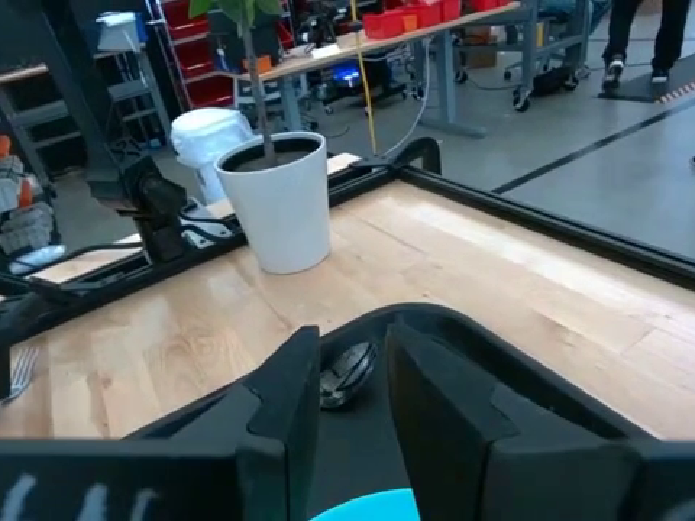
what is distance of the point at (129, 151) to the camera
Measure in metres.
Somewhere near 0.52 m.
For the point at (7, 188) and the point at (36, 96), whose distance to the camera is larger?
It would be the point at (36, 96).
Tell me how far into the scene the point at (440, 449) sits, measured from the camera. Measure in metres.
0.07 m, roughly.
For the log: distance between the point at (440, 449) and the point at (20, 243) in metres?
Around 2.91 m.
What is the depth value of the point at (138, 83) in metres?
3.45 m, roughly.
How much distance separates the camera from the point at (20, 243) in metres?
I'd estimate 2.37 m.
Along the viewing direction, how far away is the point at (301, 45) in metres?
Its depth is about 2.67 m.
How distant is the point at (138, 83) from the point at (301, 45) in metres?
About 1.56 m.
